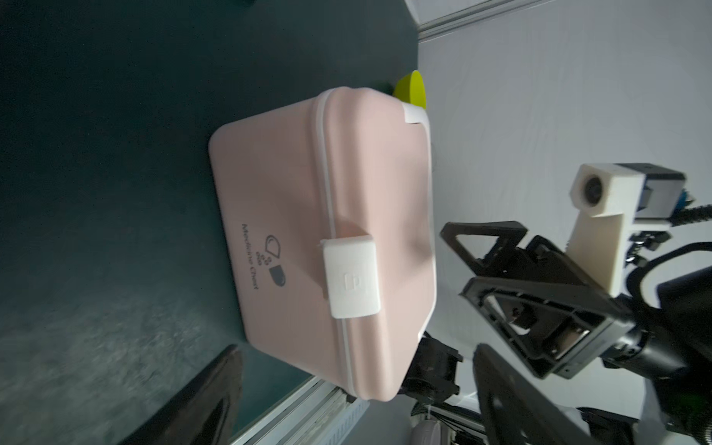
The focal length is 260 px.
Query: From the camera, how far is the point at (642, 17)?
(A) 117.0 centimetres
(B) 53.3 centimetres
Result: (B) 53.3 centimetres
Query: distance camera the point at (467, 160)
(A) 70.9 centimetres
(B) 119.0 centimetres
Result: (A) 70.9 centimetres
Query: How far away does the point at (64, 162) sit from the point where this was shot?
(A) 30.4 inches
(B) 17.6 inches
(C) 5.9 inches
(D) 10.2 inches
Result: (C) 5.9 inches
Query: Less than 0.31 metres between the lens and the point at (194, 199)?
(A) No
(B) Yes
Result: (B) Yes
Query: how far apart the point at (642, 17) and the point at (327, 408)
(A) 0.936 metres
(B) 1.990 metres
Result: (A) 0.936 metres
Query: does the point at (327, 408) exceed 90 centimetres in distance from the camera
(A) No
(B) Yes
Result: (A) No
